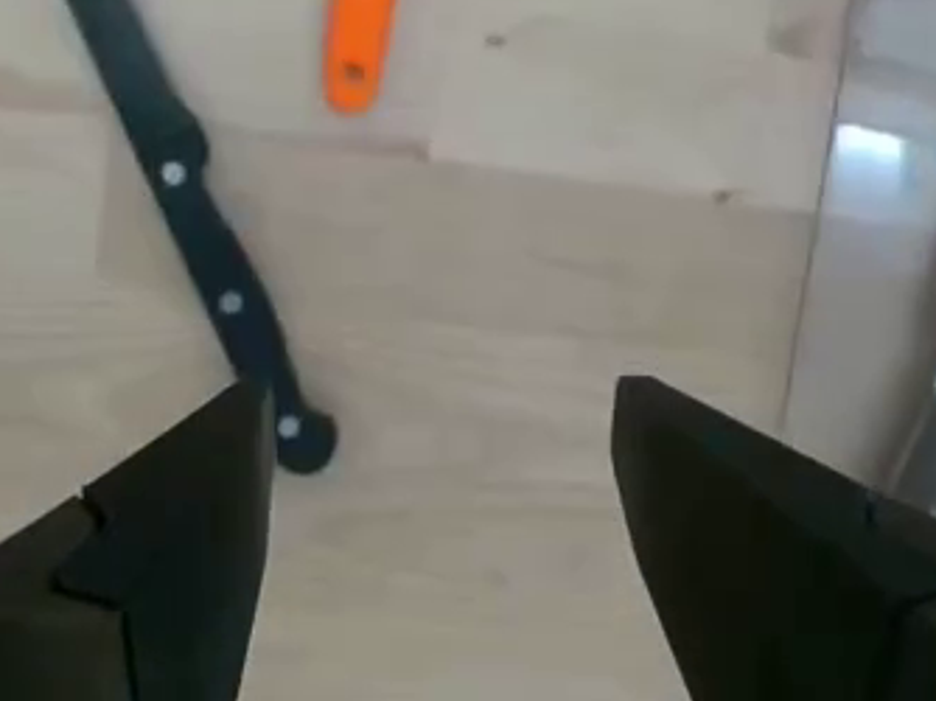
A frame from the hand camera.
What is the fingertip distance to the knife handle at pixel x=183, y=217?
The fingertips are 163 millimetres from the knife handle at pixel x=183, y=217.
